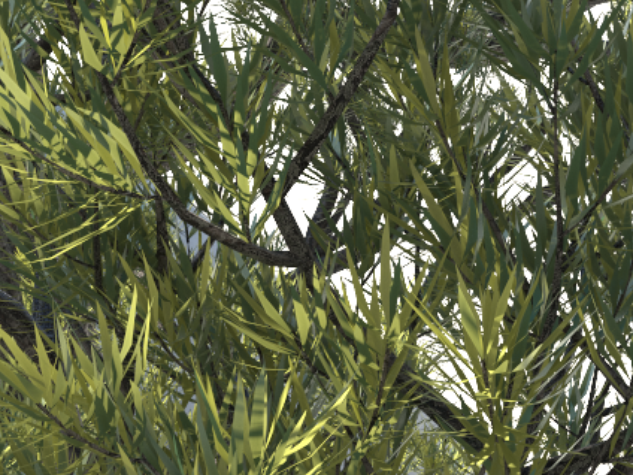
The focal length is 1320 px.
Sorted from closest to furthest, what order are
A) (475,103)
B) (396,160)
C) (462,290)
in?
(462,290) < (475,103) < (396,160)

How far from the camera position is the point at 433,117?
0.30 metres

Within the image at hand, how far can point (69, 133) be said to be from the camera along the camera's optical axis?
0.27 metres

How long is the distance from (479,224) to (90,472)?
0.11m

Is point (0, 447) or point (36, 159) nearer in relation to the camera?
point (36, 159)

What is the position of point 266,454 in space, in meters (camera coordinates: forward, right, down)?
(0.31, -0.01, 0.05)

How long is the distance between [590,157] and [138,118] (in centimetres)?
12

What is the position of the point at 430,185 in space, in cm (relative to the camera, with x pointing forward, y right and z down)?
(36, 3, -1)

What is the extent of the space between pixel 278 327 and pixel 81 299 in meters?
0.09

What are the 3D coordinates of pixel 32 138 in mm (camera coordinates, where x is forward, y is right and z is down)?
(528, -115, -40)

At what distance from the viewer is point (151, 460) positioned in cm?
30

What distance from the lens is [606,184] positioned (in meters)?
0.31

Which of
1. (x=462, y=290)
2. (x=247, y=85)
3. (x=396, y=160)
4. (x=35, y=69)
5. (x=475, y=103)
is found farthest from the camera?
(x=35, y=69)

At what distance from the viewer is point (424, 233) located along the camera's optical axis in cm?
33

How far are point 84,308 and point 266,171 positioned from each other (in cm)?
10

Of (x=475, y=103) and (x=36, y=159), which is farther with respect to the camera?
(x=475, y=103)

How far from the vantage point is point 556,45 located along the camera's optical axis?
307 mm

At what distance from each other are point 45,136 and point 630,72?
13 centimetres

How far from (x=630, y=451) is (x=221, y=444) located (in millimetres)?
115

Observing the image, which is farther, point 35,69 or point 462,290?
point 35,69

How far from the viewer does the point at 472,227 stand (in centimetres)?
31

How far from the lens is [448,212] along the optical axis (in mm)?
377

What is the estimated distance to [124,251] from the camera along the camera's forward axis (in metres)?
0.38
